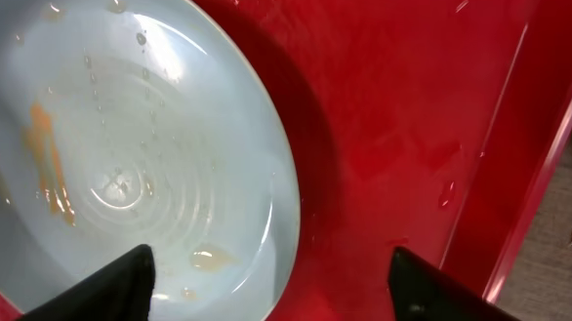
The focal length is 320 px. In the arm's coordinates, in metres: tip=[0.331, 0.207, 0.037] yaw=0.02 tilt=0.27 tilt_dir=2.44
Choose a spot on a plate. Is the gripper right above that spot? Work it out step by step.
Plate: at (128, 153)
Going straight down, the gripper lands at: (288, 210)
Error right in the picture ≈ -0.073 m
Error up in the picture ≈ 0.017 m
Picture right, in the arm's axes = (cos(yaw), sin(yaw)) = (cos(0.02), sin(0.02)) = (1.000, 0.020)
Picture up, in the arm's axes = (-sin(yaw), cos(yaw)) = (-0.020, 1.000)
Move = error right · picture right + error up · picture up = -0.073 · (1.000, 0.020) + 0.017 · (-0.020, 1.000) = (-0.073, 0.016) m
New position = tip + move = (0.331, 0.207) + (-0.073, 0.016) = (0.258, 0.223) m
Distance to move = √((-0.073)² + 0.016²) = 0.075 m
Lined up (within 0.02 m)? 0.075 ≥ 0.02, so no
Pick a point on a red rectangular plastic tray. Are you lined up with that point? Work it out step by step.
Red rectangular plastic tray: at (416, 62)
Going straight down, the gripper lands at: (288, 210)
Error right in the picture ≈ 0.043 m
Error up in the picture ≈ 0.057 m
Picture right, in the arm's axes = (cos(yaw), sin(yaw)) = (cos(0.02), sin(0.02)) = (1.000, 0.020)
Picture up, in the arm's axes = (-sin(yaw), cos(yaw)) = (-0.020, 1.000)
Move = error right · picture right + error up · picture up = 0.043 · (1.000, 0.020) + 0.057 · (-0.020, 1.000) = (0.042, 0.058) m
New position = tip + move = (0.331, 0.207) + (0.042, 0.058) = (0.373, 0.265) m
Distance to move = √(0.042² + 0.058²) = 0.072 m
Lined up (within 0.02 m)? 0.072 ≥ 0.02, so no
